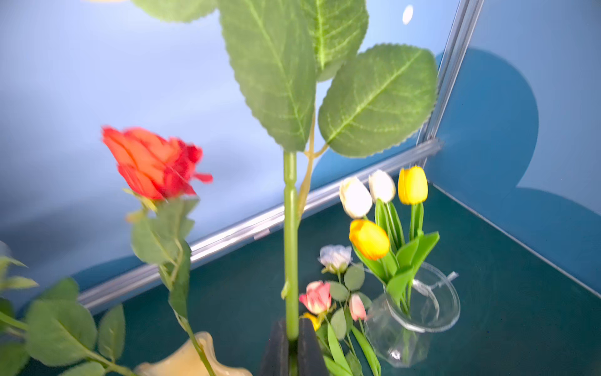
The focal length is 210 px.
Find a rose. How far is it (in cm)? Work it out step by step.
Pixel: (157, 162)
Endpoints: (145, 197), (162, 138)
Apparent size = √((162 − 145)² + (197 − 138)²) = 61 px
Real size ≈ 4.3 cm
Depth = focal length × real size / apparent size = 210 × 4.3 / 61 = 14.8 cm
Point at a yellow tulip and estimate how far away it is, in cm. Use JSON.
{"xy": [368, 237], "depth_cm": 20.5}
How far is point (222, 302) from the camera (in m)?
0.478
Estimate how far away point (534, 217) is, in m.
0.489
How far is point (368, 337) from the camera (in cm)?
39.8
